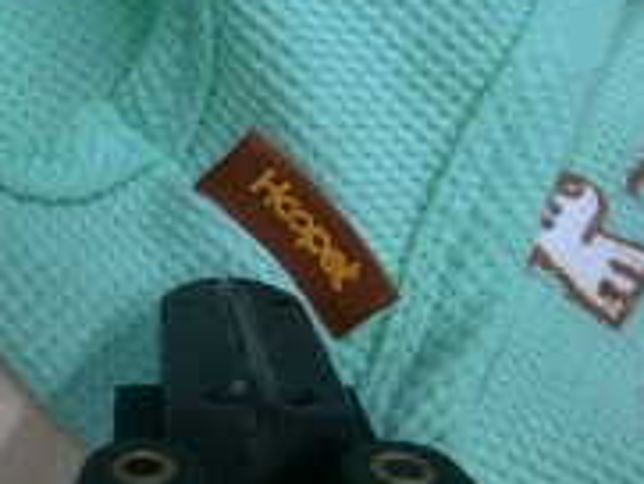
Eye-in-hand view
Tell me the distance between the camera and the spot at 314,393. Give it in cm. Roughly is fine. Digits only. 8
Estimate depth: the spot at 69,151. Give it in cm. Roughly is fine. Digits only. 12
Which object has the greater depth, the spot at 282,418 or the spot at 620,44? spot at 620,44
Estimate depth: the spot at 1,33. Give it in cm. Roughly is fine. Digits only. 12
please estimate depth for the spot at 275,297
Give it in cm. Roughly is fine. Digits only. 10
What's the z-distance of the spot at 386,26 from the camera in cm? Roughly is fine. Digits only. 13
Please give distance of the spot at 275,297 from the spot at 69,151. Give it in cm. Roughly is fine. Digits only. 5
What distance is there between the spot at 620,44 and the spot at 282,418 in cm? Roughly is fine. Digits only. 11
